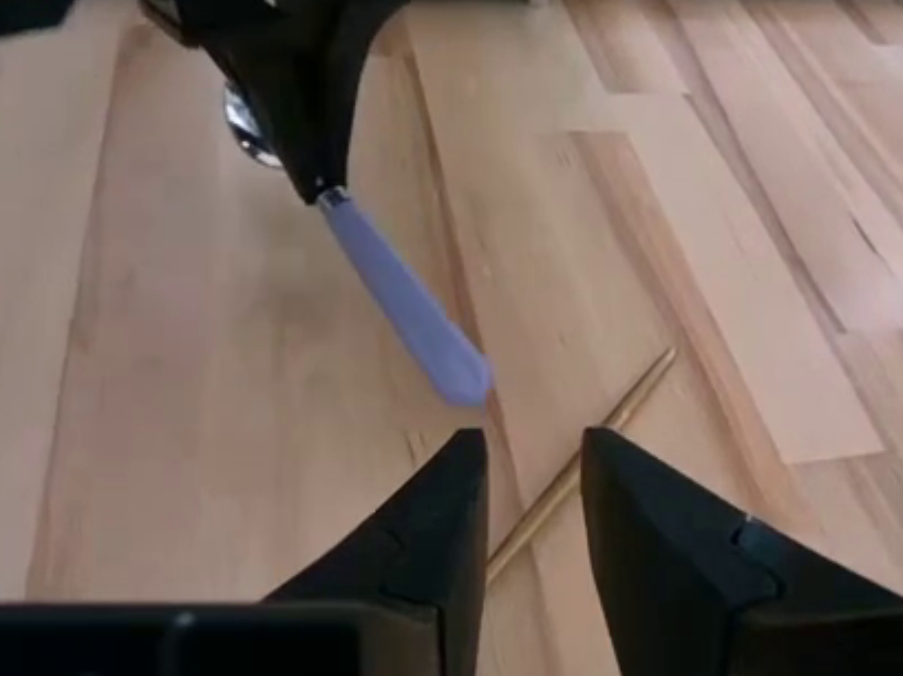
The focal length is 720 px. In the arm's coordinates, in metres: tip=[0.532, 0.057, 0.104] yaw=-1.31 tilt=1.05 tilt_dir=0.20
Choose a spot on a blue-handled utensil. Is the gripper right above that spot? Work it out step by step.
Blue-handled utensil: pixel (405, 317)
Spot straight below the gripper: (474, 651)
Gap right in the image ≈ -0.025 m
Gap up in the image ≈ 0.093 m
Image right, in the arm's axes = (cos(yaw), sin(yaw)) = (cos(-1.31), sin(-1.31)) = (0.258, -0.966)
Image up, in the arm's axes = (-sin(yaw), cos(yaw)) = (0.966, 0.258)
Move = gap right * image right + gap up * image up = -0.025 * (0.258, -0.966) + 0.093 * (0.966, 0.258) = (0.083, 0.048) m
New position = tip + move = (0.532, 0.057) + (0.083, 0.048) = (0.615, 0.105) m
Length of the move = sqrt(0.083^2 + 0.048^2) = 0.096 m
Lined up (within 0.02 m)? 0.096 >= 0.02, so no
